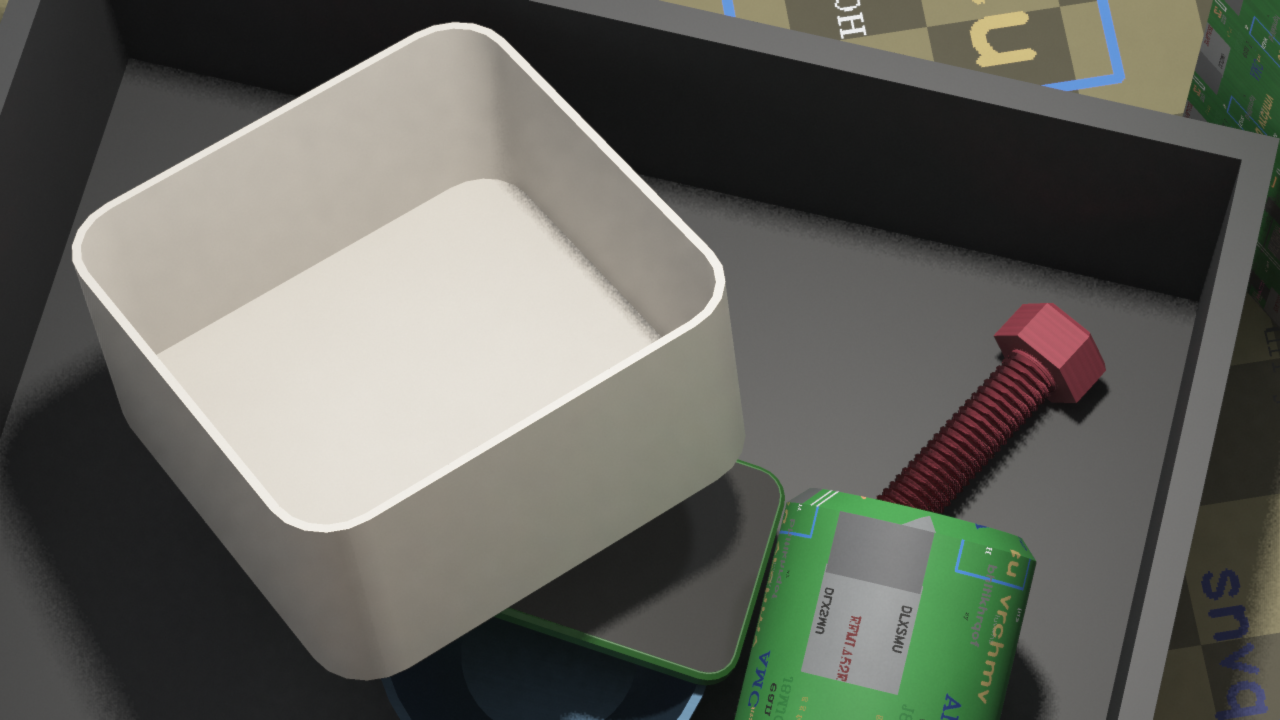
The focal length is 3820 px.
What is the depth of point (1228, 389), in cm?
128.4
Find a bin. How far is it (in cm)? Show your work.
Pixel: (414, 345)
Edge pixels: (177, 484), (655, 193)
Apparent size = √((655 - 177)² + (484 - 193)²) = 560 px
Actual size ≈ 17.5 cm
Depth = focal length × actual size / apparent size = 3820 × 17.5 / 560 = 119.4 cm
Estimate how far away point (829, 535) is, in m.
1.155
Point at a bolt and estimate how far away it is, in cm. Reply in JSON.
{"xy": [1002, 404], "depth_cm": 125.5}
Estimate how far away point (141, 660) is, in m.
1.255
